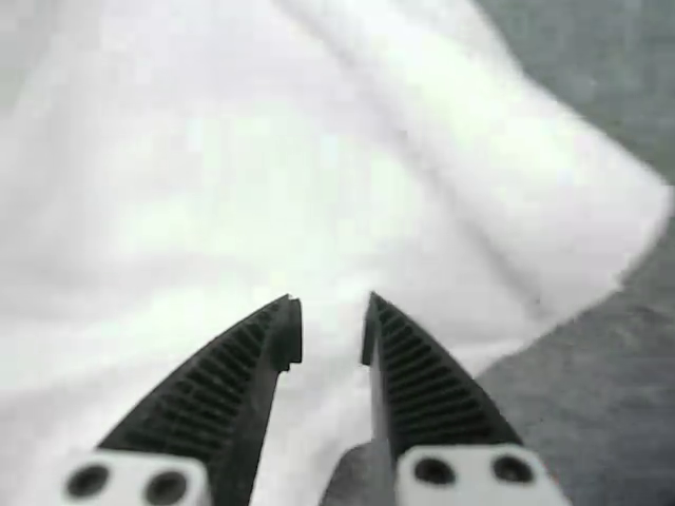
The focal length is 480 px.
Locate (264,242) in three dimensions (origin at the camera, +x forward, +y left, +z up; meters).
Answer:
(0.175, 0.025, 0.002)

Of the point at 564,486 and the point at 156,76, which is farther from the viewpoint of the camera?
the point at 564,486

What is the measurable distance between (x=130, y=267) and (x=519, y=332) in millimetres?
149

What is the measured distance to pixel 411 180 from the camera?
16.9 centimetres

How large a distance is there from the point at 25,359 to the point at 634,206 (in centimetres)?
23.4

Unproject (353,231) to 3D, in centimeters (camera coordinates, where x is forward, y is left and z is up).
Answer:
(17.3, -0.8, 0.6)

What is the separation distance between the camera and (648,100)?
0.520 ft

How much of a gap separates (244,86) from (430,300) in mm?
100

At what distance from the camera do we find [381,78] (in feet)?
0.515

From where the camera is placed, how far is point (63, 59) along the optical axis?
155 mm

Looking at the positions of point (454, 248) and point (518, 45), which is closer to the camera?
point (518, 45)

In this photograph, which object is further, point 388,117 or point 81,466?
point 388,117

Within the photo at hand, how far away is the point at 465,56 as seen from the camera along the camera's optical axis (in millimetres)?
155

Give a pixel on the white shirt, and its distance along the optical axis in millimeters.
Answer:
[317,170], 168 millimeters

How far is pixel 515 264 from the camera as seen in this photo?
6.94 inches

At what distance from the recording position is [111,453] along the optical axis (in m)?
0.077

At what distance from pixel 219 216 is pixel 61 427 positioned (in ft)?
0.352

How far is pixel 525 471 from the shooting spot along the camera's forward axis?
0.075 metres
